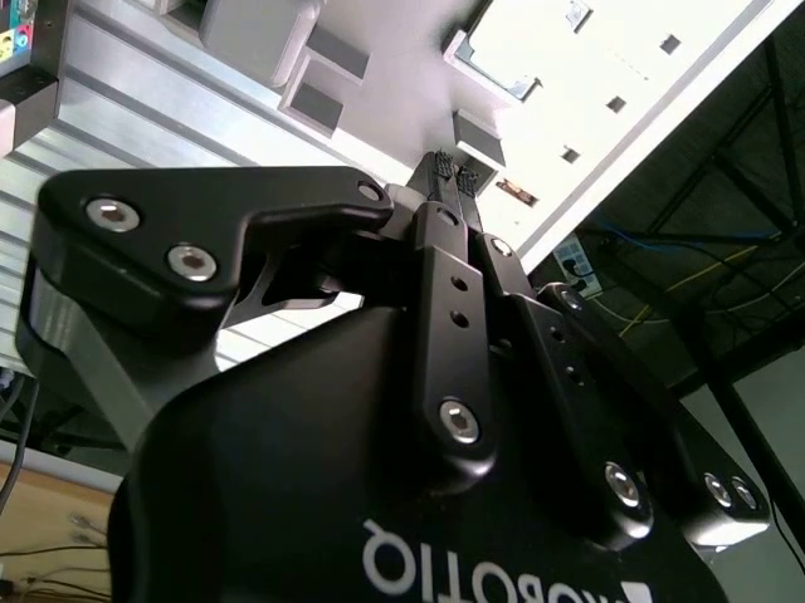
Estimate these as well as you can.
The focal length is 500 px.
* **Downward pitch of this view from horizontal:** 48°
